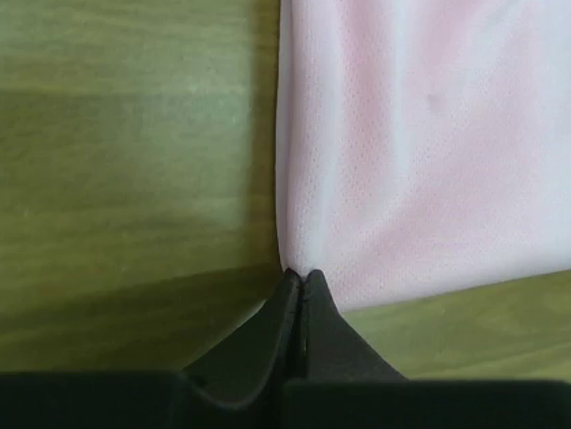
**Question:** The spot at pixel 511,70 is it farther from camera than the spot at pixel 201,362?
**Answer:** yes

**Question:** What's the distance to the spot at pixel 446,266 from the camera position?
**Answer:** 17.8 cm

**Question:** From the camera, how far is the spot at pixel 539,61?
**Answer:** 18.6 cm

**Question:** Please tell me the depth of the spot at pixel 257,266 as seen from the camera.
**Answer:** 15.2 cm

